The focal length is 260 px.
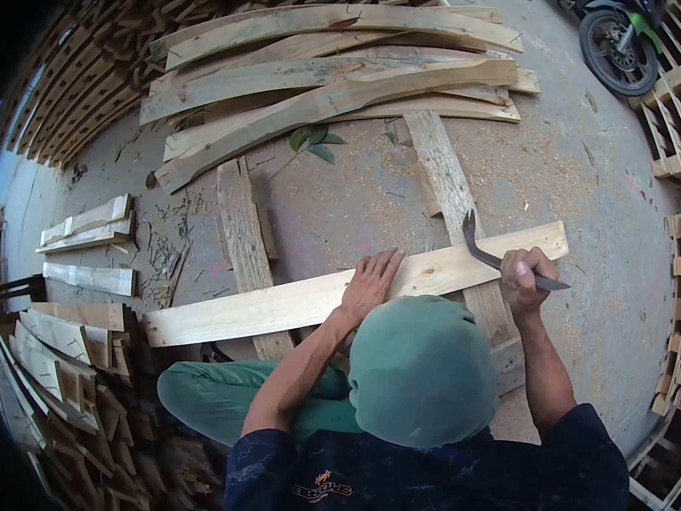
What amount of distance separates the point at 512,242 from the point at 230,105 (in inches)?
36.11

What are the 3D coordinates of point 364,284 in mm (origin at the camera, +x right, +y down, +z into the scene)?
(46, 55, 501)

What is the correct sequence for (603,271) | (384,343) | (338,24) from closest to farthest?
(384,343) < (338,24) < (603,271)

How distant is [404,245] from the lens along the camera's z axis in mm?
653

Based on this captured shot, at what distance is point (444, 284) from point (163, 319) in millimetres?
706

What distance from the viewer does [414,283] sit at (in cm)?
53.1

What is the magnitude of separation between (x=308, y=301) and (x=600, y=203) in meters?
1.111

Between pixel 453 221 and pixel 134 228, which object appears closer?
pixel 453 221

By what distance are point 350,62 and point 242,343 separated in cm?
87.2

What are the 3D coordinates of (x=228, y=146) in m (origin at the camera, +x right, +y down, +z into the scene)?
(-0.328, -0.305, 0.653)

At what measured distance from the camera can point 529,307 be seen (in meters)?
0.264

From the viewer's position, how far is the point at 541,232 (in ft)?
1.721

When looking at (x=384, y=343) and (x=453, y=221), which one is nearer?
(x=384, y=343)

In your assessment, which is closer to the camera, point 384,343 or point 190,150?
point 384,343

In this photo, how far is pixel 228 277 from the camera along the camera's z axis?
2.244 feet

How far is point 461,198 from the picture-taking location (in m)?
0.564

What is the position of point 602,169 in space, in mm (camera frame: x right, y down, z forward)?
(1075, -373, 625)

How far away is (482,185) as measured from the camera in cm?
65.6

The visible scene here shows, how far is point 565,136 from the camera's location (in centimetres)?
65.3

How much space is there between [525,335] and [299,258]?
1.749 ft

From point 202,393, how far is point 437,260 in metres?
0.532

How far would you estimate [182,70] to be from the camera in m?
0.612

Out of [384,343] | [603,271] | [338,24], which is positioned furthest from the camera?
[603,271]
